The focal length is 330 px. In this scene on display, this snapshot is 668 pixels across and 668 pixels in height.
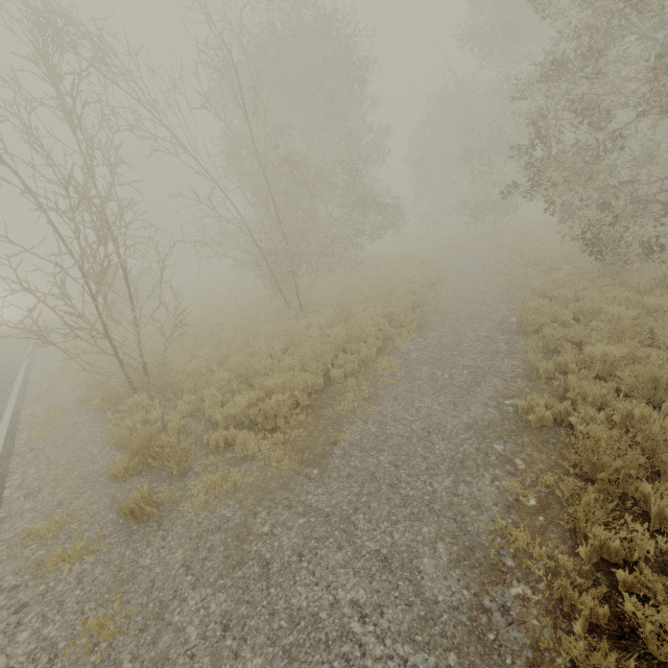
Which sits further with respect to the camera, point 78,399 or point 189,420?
point 78,399

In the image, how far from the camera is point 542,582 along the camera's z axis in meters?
3.48

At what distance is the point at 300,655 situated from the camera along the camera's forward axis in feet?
10.2

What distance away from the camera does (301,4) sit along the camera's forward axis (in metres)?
15.5

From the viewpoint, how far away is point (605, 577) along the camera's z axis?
343 cm

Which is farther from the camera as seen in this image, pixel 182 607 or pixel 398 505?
pixel 398 505

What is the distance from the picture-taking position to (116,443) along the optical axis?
22.3 feet

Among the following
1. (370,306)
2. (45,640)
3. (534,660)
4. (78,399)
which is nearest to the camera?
(534,660)

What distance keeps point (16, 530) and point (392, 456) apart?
19.8ft

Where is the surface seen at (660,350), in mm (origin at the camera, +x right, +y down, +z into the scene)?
(6245, 310, 6395)

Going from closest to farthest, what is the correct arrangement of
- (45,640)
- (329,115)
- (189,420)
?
(45,640), (189,420), (329,115)

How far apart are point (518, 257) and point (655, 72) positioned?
32.1ft

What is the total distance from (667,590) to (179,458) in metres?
6.28

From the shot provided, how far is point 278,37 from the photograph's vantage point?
16.1 metres

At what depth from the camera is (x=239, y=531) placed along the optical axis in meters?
4.50

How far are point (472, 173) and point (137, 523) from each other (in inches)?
908

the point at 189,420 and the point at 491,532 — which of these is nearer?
the point at 491,532

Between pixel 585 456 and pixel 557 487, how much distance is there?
55 centimetres

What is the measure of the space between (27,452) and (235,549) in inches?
249

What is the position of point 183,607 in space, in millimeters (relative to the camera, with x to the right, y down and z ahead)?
(-1669, 3031, 3695)

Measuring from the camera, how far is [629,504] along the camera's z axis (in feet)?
13.4

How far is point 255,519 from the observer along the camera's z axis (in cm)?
467
